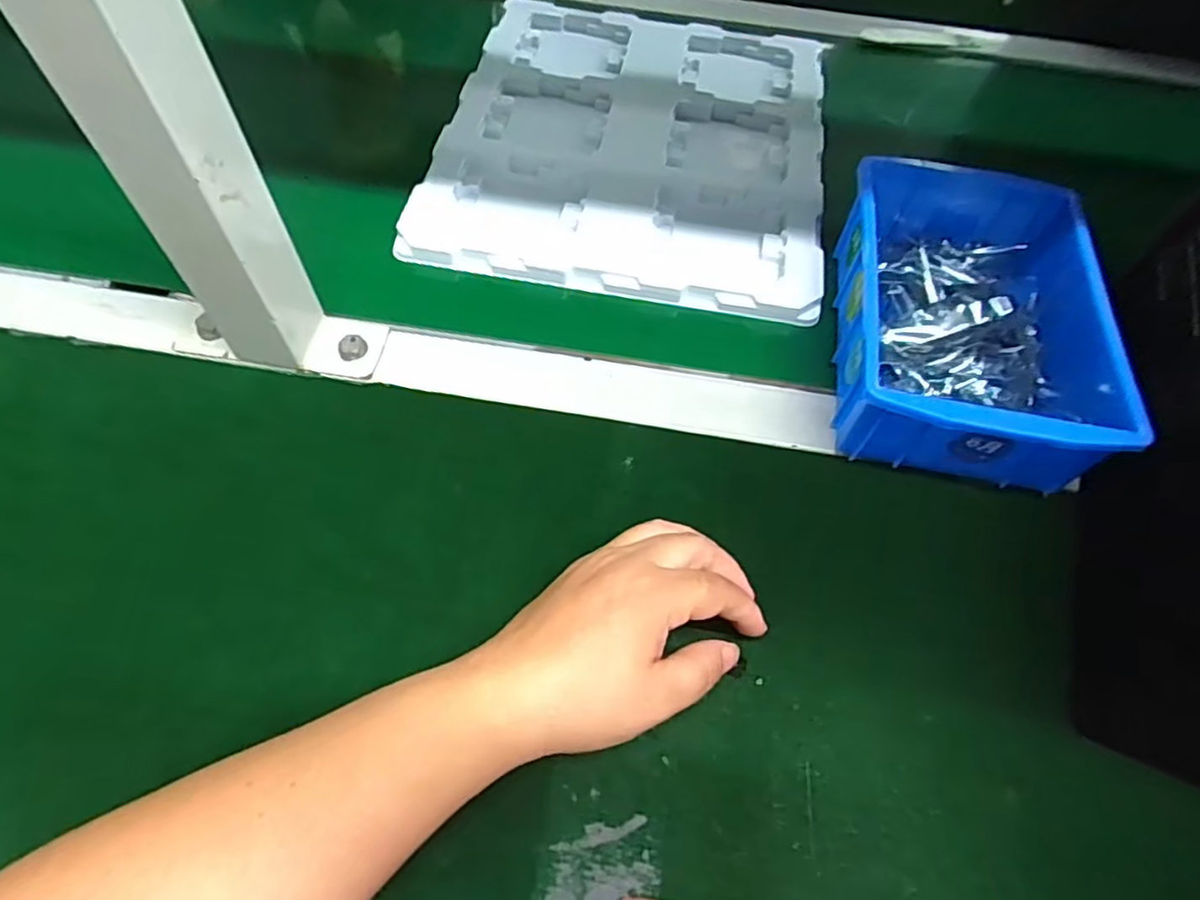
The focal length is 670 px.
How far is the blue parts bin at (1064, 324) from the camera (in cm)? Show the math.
Edges: (991, 171), (994, 484)
Actual span ≈ 18.1 cm
Span in pixels = sqrt((994 - 991)^2 + (484 - 171)^2) = 313 px
Depth = focal length * actual span / span in pixels = 670 * 18.1 / 313 = 38.7 cm
